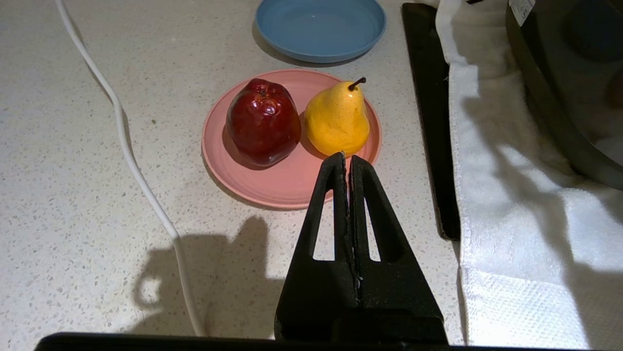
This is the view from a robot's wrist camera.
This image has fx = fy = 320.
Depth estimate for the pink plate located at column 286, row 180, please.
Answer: It's about 34.7 centimeters away.
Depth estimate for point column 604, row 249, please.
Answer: It's about 30.9 centimeters away.
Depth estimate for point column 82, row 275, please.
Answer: It's about 29.0 centimeters away.
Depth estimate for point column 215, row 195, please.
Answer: It's about 34.0 centimeters away.
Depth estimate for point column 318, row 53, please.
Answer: It's about 46.6 centimeters away.
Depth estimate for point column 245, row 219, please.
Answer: It's about 32.7 centimeters away.
